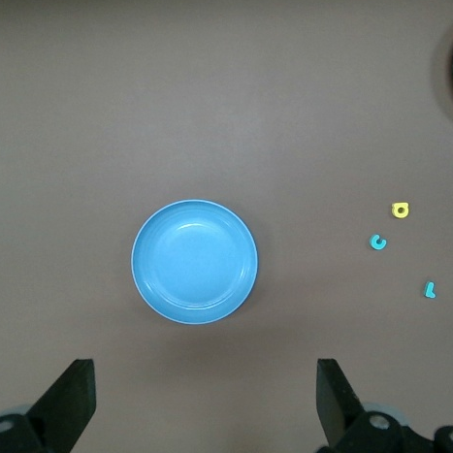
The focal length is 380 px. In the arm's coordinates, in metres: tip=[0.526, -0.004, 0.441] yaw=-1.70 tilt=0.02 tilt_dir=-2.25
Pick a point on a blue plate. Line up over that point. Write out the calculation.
Blue plate: pixel (194, 258)
Spot straight below the gripper: (221, 236)
Offset right in the picture ≈ -0.044 m
Offset up in the picture ≈ -0.035 m
Picture right, in the arm's axes = (cos(yaw), sin(yaw)) = (cos(-1.70), sin(-1.70)) = (-0.129, -0.992)
Picture up, in the arm's axes = (-sin(yaw), cos(yaw)) = (0.992, -0.129)
Move = offset right × picture right + offset up × picture up = -0.044 × (-0.129, -0.992) + (-0.035) × (0.992, -0.129) = (-0.029, 0.048) m
Goal = tip + move = (0.526, -0.004) + (-0.029, 0.048) = (0.497, 0.044) m
Distance to move = √((-0.029)² + 0.048²) = 0.056 m
Already lined up (within 0.02 m)? 0.056 ≥ 0.02, so no
